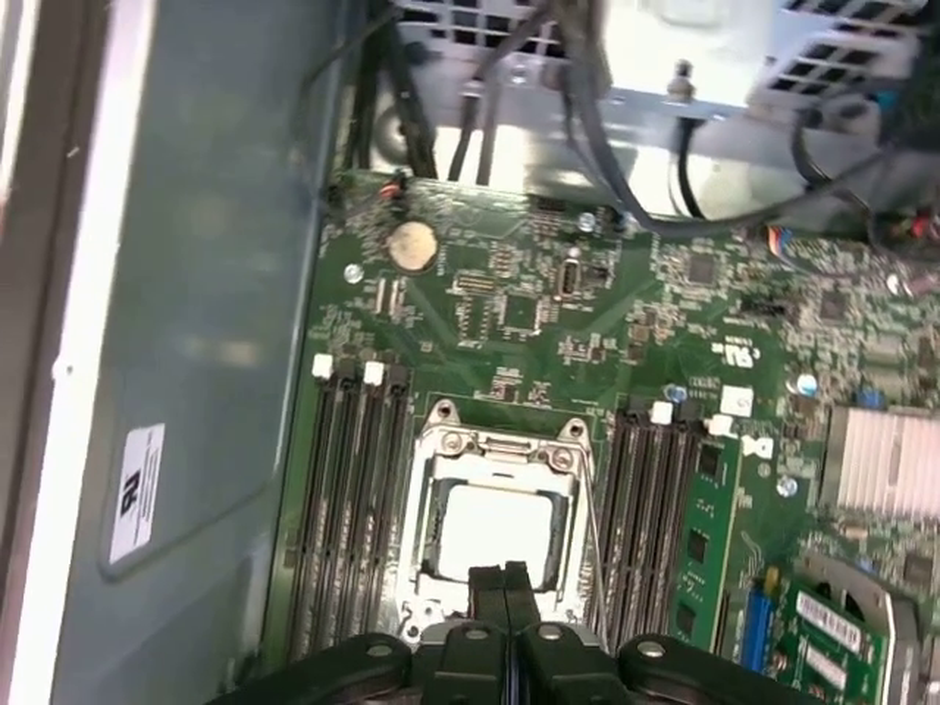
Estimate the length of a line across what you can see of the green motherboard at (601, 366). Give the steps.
Real size ≈ 17.7 cm
Edges: (601, 207), (601, 627)
Size in the image = 627 - 207 = 420 px
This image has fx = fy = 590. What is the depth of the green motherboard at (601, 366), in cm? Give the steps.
Depth = focal length · real size / size in the image = 590 · 17.7 / 420 = 24.9 cm
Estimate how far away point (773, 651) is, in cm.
22.8
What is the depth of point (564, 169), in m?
0.262
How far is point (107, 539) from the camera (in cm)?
12.6
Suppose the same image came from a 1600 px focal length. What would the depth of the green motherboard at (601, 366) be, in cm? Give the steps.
Depth = focal length · real size / size in the image = 1600 · 17.7 / 420 = 67.4 cm
